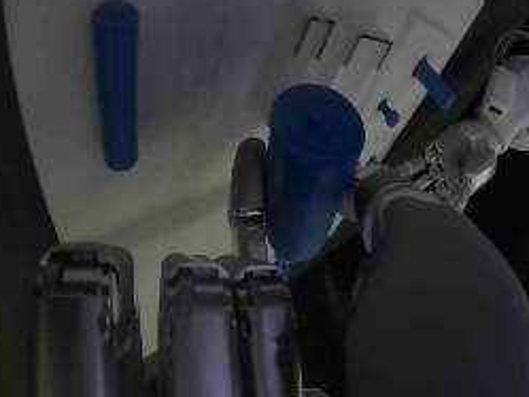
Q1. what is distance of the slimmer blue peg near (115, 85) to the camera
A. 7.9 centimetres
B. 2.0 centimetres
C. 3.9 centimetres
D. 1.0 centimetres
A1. A. 7.9 centimetres

